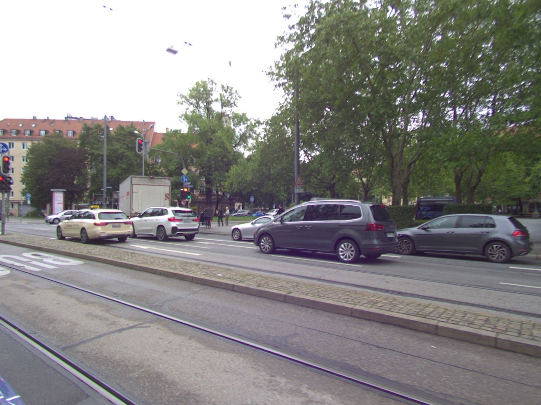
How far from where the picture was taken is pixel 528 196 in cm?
7215

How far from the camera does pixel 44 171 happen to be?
5127 centimetres

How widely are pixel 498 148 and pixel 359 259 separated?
979cm

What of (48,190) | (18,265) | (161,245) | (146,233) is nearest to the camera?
(18,265)

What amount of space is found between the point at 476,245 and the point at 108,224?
13.3 metres

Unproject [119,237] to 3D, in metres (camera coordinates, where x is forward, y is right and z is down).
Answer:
(14.01, -6.41, 1.45)

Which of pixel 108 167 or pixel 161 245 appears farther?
pixel 108 167

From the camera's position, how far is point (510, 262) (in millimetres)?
9964

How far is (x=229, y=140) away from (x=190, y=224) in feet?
142

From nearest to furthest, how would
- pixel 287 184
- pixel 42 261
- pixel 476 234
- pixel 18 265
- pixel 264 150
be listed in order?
pixel 18 265 < pixel 42 261 < pixel 476 234 < pixel 264 150 < pixel 287 184

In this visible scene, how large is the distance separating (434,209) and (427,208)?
696mm

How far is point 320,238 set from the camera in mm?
9880

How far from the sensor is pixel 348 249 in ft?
30.4

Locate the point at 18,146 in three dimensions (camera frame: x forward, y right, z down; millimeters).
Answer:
(76375, -59331, -12882)

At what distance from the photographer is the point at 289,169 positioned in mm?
30841

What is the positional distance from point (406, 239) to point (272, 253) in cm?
472

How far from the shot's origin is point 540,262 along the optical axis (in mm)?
10463

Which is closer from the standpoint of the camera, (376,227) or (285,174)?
(376,227)

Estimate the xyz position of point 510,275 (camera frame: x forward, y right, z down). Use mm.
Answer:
(7947, 5416, 1603)

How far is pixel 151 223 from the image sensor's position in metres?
15.8

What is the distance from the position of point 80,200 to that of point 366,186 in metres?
52.7

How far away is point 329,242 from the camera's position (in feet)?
31.8
